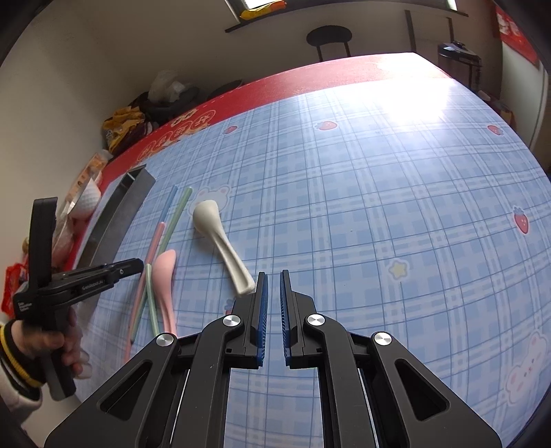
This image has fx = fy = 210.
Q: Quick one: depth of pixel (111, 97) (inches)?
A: Looks like 33.3 in.
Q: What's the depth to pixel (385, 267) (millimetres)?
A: That's 143 mm.
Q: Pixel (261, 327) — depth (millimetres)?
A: That's 78 mm.
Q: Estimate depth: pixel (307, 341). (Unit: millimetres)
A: I'd estimate 71 mm.
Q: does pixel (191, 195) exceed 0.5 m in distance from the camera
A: No.
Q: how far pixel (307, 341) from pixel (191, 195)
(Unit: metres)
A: About 0.265 m, straight-line.
